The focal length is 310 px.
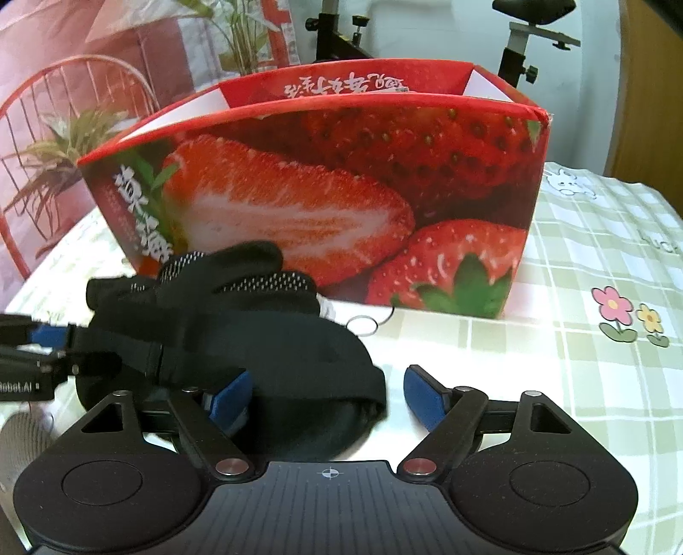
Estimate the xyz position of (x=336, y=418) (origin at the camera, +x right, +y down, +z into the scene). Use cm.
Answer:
(0.4, 5.4, 13.7)

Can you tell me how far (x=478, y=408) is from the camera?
79mm

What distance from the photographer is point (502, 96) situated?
142 mm

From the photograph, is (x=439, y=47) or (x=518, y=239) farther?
(x=439, y=47)

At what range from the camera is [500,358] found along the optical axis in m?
0.160

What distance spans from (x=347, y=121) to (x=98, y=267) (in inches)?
13.03

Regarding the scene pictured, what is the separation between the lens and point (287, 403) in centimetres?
14.4

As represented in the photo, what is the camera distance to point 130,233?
0.219 m

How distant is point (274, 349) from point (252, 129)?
4.37 inches

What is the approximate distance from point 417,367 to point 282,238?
0.103 meters

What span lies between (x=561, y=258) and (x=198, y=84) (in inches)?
30.55

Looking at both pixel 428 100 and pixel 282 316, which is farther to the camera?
pixel 282 316

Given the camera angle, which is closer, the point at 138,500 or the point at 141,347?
the point at 138,500

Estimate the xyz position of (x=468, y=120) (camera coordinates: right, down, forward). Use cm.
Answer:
(5.6, -7.0, 10.2)

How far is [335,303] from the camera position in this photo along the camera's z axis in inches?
8.18

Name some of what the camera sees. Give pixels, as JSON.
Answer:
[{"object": "red wire chair", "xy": [64, 110]}]

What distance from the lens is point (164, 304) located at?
0.189 meters

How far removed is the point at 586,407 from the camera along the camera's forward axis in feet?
0.406
